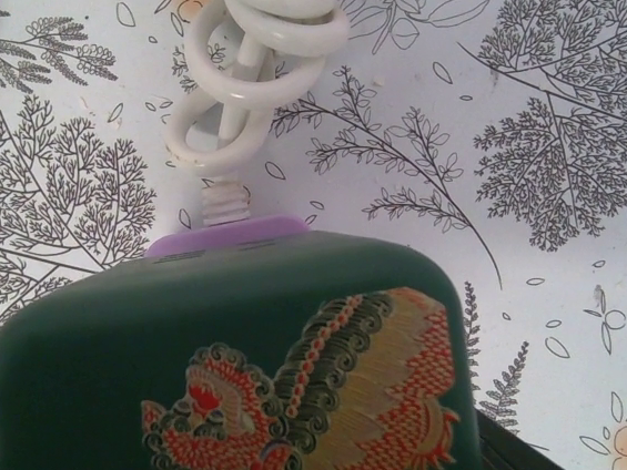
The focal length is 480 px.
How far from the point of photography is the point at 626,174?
0.169m

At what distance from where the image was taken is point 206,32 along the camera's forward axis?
149mm

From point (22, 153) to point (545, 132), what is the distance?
17.2 cm

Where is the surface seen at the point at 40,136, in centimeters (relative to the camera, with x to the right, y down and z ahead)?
(-9.1, -3.3, 14.9)

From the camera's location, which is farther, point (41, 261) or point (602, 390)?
point (602, 390)

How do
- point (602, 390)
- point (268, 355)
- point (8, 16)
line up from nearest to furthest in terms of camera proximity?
point (268, 355)
point (8, 16)
point (602, 390)

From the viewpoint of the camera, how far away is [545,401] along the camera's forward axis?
0.168m

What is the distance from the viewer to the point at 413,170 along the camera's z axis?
0.162m

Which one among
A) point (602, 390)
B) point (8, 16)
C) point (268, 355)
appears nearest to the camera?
point (268, 355)

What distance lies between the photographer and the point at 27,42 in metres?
0.148

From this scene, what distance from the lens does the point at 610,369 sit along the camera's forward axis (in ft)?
0.558

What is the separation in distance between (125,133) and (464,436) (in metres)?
0.135

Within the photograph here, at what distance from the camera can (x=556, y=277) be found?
0.167 metres

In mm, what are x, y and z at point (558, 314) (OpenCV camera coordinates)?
(80, 27, 168)

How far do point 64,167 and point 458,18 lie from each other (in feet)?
0.452

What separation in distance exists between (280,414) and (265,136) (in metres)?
0.112

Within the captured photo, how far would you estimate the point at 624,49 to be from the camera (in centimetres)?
16.8

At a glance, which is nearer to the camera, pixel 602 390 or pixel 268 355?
pixel 268 355

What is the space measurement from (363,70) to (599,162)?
83 millimetres

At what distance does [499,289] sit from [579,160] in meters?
0.049

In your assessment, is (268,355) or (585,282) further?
(585,282)

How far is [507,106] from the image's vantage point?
0.165m

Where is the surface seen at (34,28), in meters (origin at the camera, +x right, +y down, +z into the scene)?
(-0.092, -0.069, 0.148)
